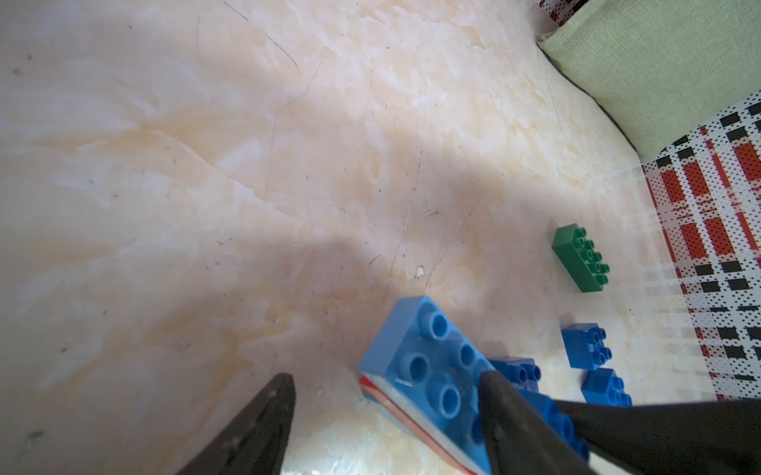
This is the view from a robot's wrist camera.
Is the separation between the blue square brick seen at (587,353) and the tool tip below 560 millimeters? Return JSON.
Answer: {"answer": true}
